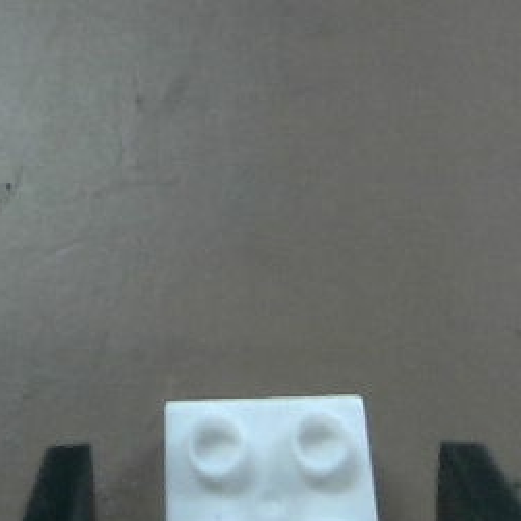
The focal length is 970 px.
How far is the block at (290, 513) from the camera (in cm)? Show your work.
Physical size ~ 3.1 cm
Opposite edges: (166, 517), (374, 511)
Apparent size = sqrt((374 - 166)**2 + (517 - 511)**2) = 208 px
Depth = focal length * physical size / apparent size = 970 * 3.1 / 208 = 14.5 cm
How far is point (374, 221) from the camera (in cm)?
19.1
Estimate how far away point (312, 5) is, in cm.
21.7
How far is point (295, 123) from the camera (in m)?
0.202
